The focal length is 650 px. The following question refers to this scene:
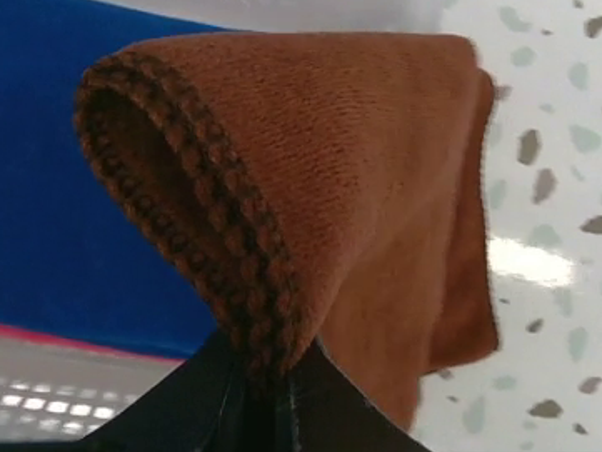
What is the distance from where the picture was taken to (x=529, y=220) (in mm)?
360

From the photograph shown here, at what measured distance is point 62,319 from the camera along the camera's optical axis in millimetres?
291

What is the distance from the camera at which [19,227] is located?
0.943 ft

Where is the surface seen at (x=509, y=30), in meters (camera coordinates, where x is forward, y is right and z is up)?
(0.355, 0.115, 0.108)

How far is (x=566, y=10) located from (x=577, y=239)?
0.129 metres

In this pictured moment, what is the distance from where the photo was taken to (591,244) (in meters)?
0.365

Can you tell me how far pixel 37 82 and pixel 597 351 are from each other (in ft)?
1.068

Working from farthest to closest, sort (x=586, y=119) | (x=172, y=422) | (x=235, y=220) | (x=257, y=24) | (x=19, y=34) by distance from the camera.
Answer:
(x=586, y=119) → (x=257, y=24) → (x=19, y=34) → (x=235, y=220) → (x=172, y=422)

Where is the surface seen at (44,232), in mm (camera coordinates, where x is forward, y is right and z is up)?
(289, -114, -3)

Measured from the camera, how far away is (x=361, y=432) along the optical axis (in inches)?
3.05

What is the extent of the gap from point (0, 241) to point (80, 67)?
0.084m

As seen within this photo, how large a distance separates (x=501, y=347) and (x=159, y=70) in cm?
30.4

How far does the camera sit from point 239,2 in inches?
12.41

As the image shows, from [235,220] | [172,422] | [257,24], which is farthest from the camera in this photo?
[257,24]

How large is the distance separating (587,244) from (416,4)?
0.192m

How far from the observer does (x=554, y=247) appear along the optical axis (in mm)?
362

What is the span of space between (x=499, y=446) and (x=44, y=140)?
286 mm

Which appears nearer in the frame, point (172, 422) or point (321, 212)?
point (172, 422)

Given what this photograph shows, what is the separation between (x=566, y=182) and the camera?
36.2cm

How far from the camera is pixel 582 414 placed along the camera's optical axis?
0.368 meters

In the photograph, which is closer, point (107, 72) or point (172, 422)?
point (172, 422)

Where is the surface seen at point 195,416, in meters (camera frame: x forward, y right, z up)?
(0.083, -0.013, -0.024)

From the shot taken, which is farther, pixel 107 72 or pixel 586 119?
pixel 586 119
